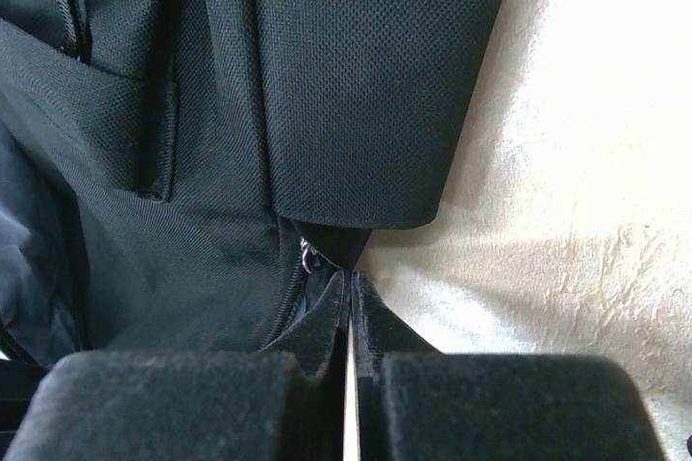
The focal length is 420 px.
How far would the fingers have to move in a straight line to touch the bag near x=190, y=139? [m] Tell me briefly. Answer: Distance from the fingertips to the bag: 0.074 m.
